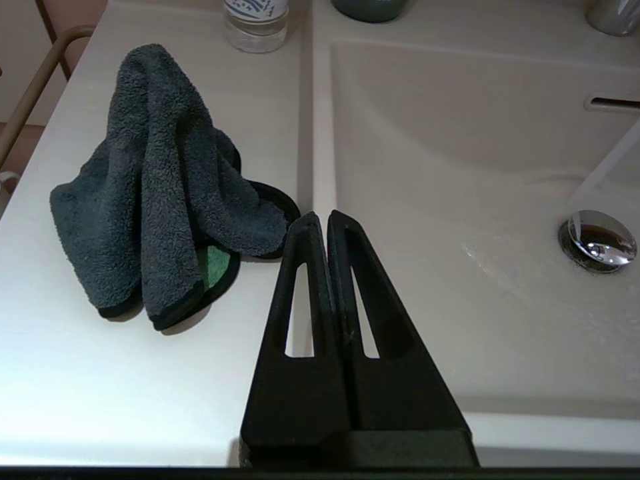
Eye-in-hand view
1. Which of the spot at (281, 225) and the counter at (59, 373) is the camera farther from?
The spot at (281, 225)
